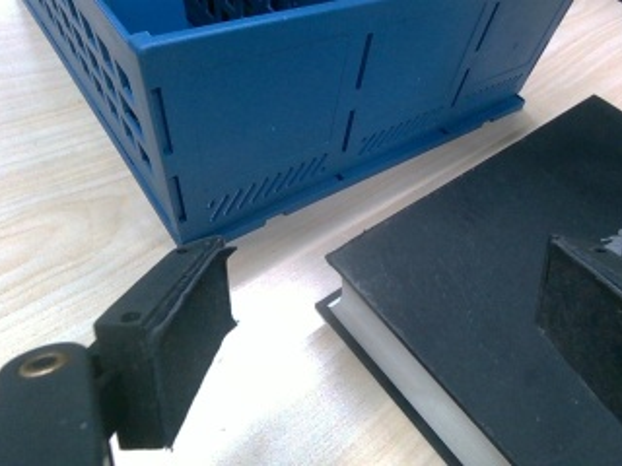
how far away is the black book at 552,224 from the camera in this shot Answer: About 0.171 m
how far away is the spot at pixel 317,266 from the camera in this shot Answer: About 0.190 m
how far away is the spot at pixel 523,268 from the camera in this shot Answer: About 0.155 m
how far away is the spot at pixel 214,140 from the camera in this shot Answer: About 0.150 m
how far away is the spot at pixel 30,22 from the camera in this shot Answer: About 0.273 m
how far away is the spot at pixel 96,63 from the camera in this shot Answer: About 0.176 m
